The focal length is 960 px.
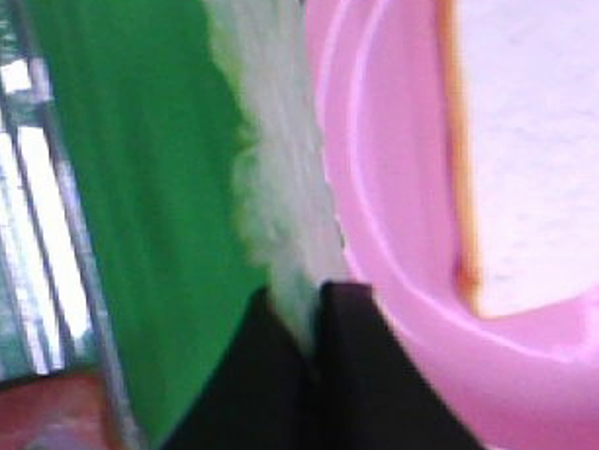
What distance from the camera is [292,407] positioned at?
9.2 centimetres

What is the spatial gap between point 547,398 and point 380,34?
0.124m

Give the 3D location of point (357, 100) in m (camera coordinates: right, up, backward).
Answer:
(0.017, 0.037, -0.286)

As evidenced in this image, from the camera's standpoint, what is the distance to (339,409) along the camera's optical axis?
0.304 feet

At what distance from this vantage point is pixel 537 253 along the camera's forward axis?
0.937 feet

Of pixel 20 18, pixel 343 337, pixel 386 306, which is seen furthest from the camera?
pixel 386 306

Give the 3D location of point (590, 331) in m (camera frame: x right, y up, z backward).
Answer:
(0.092, -0.033, -0.314)

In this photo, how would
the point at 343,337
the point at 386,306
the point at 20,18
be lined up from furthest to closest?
1. the point at 386,306
2. the point at 20,18
3. the point at 343,337

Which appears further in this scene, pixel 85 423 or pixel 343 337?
pixel 85 423

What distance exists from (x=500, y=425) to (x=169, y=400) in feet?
0.329

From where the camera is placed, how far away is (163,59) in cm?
28.1

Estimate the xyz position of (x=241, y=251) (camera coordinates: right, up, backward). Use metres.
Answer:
(-0.018, -0.008, -0.299)

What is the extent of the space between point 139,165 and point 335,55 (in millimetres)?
67

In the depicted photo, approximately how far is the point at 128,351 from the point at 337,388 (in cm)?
21.4

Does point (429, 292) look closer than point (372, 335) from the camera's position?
No

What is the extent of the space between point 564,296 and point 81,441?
0.492ft

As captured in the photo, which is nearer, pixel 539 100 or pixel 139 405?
pixel 539 100

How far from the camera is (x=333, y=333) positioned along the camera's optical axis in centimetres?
10.5

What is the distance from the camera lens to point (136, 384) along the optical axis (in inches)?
11.96

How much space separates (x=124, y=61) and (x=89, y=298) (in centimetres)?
7.2

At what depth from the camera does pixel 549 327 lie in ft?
1.016

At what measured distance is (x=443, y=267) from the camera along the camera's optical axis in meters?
0.302

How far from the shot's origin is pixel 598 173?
0.280 meters
